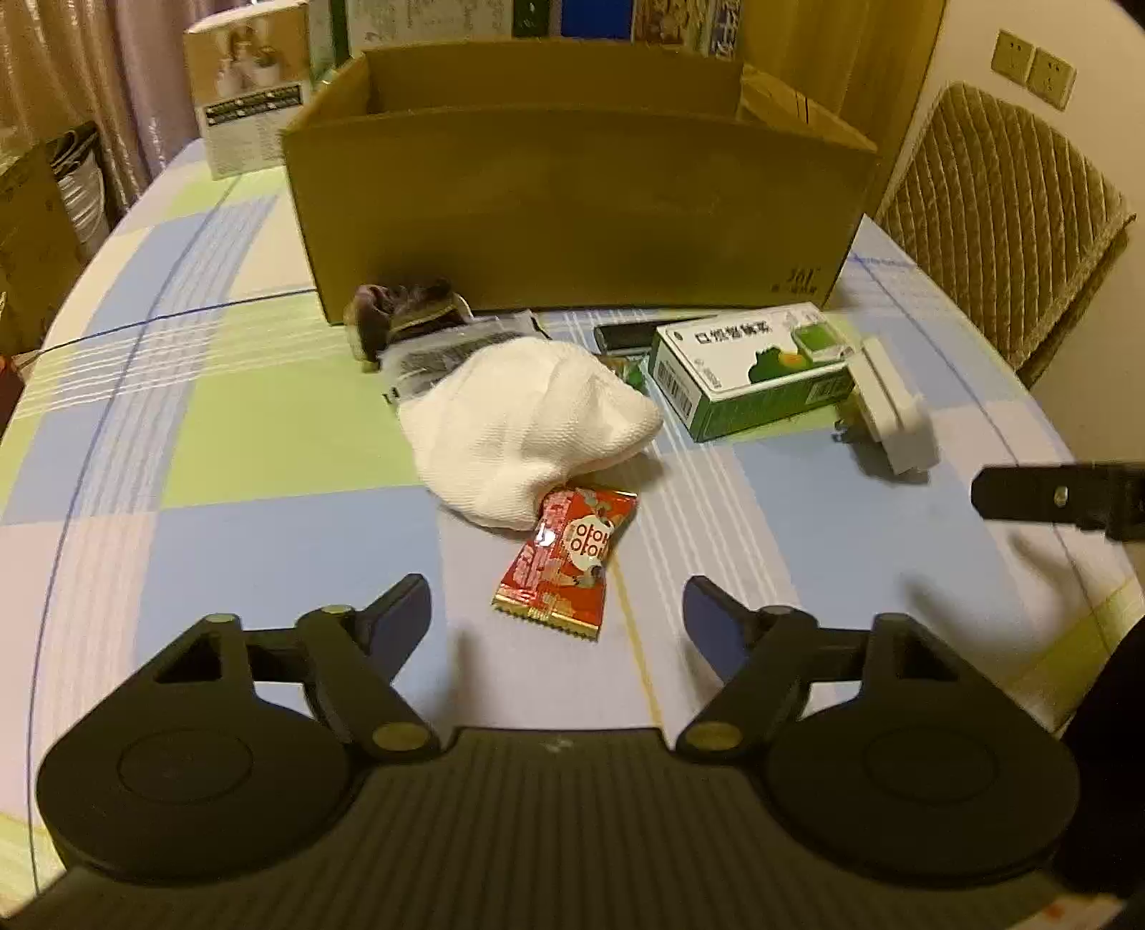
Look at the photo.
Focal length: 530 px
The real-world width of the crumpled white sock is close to 0.089 m.
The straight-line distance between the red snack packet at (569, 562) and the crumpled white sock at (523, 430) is 0.055 m.
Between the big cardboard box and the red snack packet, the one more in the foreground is the red snack packet.
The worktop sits 0.243 m from the camera.
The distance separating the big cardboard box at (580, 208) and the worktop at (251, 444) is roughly 0.211 m.
